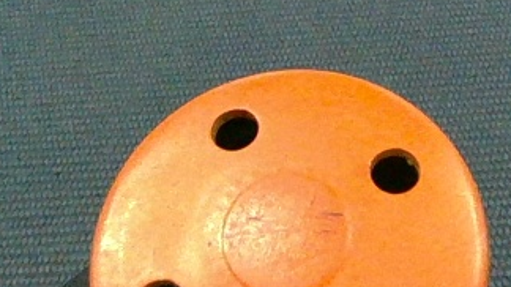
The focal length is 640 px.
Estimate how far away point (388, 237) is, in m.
0.07
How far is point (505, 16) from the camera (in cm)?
19.0
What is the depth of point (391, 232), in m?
0.07
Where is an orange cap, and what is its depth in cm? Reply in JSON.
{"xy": [292, 262], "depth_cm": 6.9}
